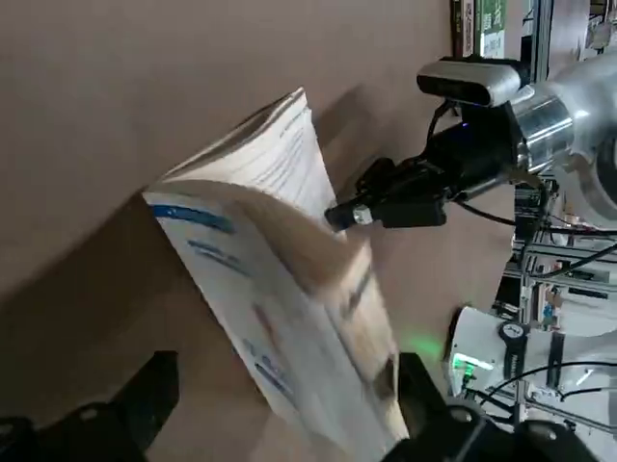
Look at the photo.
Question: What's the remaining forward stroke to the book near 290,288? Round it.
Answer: Approximately 1 centimetre.

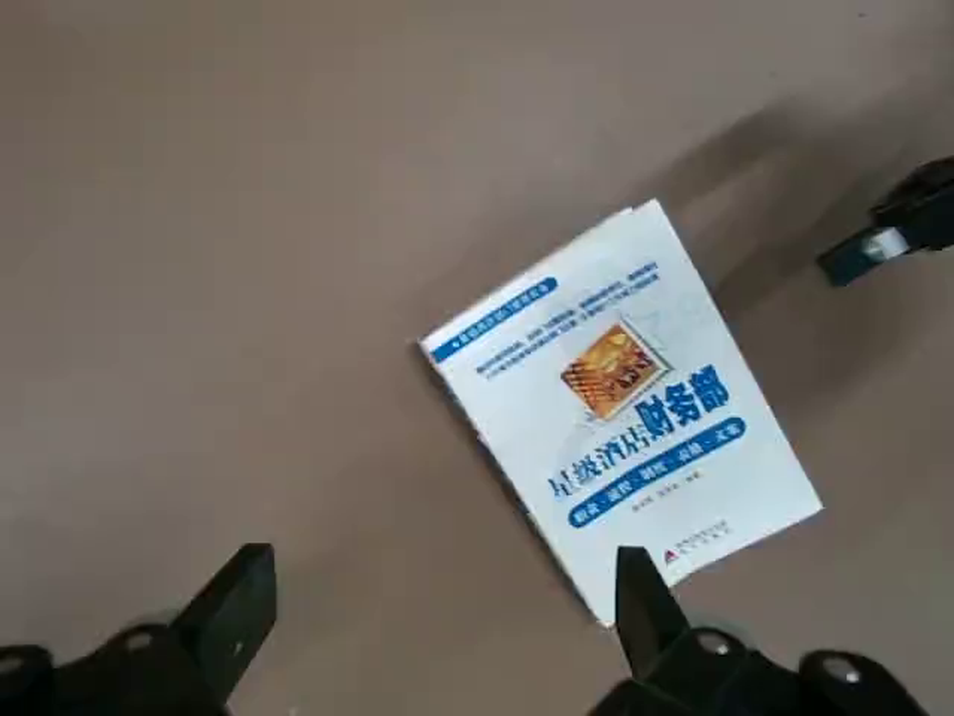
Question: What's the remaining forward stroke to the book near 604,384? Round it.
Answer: Approximately 22 centimetres.

